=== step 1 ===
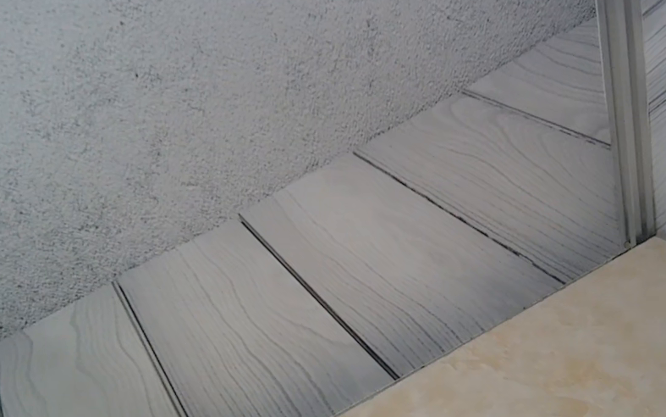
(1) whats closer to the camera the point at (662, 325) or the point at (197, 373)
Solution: the point at (662, 325)
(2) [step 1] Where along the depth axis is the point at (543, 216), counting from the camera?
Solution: 651 millimetres
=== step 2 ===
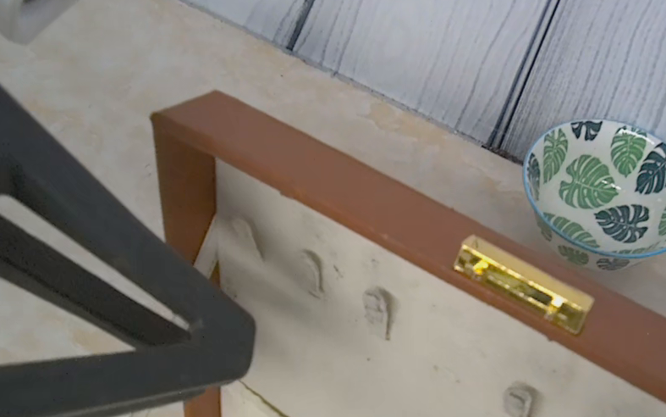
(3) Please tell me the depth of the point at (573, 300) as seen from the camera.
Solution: 121 millimetres
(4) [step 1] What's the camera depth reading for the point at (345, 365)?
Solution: 637 millimetres
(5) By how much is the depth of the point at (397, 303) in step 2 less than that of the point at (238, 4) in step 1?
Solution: 382 millimetres
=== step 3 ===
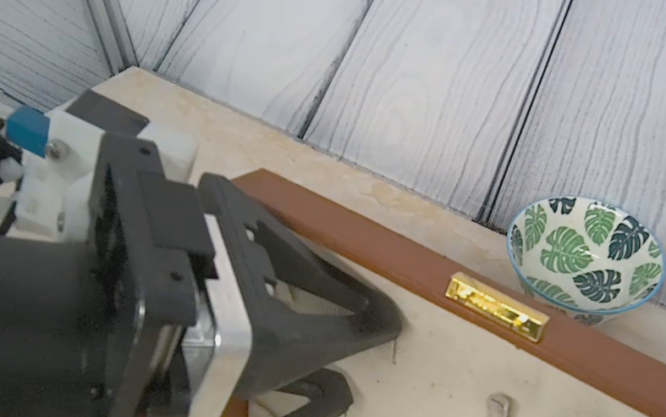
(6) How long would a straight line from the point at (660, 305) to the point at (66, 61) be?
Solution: 692 millimetres
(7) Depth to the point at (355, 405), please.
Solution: 233 millimetres
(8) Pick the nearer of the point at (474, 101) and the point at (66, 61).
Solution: the point at (474, 101)
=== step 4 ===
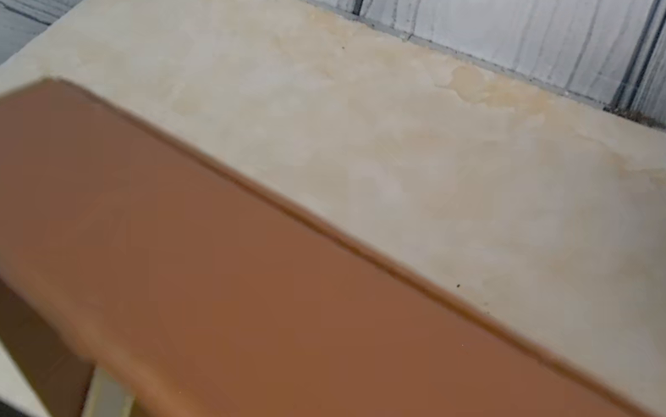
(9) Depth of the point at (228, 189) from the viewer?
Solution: 77 millimetres
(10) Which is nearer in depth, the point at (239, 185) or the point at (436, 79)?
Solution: the point at (239, 185)
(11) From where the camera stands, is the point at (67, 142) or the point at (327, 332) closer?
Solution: the point at (327, 332)
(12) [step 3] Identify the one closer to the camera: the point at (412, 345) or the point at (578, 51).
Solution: the point at (412, 345)
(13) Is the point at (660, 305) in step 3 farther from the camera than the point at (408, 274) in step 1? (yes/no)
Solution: no
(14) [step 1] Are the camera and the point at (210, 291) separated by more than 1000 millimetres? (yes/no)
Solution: no
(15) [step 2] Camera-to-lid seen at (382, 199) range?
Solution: 150 millimetres
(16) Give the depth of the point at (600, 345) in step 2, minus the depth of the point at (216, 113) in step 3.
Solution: -545 millimetres
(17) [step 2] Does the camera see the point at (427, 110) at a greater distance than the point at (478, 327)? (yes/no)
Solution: yes
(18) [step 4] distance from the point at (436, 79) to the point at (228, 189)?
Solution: 348 millimetres
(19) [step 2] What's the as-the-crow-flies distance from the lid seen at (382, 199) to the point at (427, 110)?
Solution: 392 millimetres
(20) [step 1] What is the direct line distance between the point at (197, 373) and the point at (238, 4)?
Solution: 335 millimetres
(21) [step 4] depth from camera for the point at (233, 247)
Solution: 69 millimetres
